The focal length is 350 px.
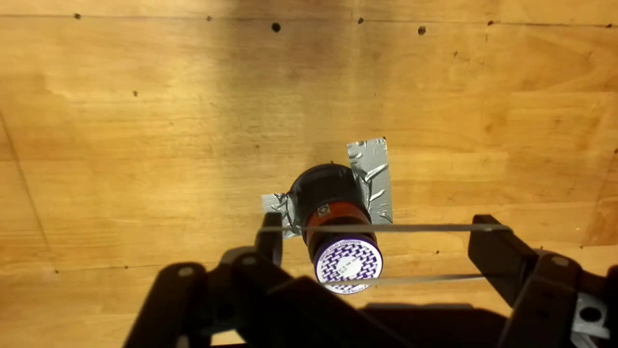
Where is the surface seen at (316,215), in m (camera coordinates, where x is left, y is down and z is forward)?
(-0.006, 0.042, 0.378)

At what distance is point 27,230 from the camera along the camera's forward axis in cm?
44.3

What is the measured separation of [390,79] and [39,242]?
47.9 cm

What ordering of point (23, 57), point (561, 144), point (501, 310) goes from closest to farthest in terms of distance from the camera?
point (23, 57)
point (561, 144)
point (501, 310)

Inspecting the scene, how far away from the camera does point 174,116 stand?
0.403 metres

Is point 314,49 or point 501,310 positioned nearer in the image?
point 314,49

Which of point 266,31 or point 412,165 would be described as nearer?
point 266,31

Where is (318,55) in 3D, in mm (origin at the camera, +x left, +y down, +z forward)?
(-10, -133, 390)

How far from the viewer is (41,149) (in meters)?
0.403

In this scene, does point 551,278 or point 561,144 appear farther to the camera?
point 561,144

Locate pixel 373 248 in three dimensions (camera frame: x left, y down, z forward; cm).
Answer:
(-5.9, 6.8, 33.1)

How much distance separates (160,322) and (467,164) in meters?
0.447

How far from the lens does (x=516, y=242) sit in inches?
5.12

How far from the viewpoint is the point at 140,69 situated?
38.0 centimetres

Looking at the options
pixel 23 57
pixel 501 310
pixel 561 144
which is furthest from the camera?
pixel 501 310

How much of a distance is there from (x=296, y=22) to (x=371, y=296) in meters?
0.388

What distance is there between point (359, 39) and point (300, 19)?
6.7 centimetres

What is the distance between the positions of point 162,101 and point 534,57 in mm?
427

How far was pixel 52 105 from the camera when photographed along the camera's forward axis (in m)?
0.385

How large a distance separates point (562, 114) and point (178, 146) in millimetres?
472

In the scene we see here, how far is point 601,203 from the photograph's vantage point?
501 millimetres

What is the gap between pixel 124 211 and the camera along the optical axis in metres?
0.443

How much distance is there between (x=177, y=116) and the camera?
0.403 metres
